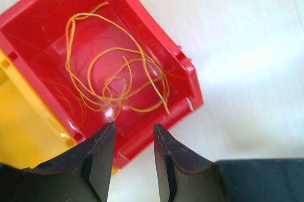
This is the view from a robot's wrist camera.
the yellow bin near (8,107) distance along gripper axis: 7.1 centimetres
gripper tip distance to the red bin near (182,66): 7.3 centimetres
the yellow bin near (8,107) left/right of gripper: left
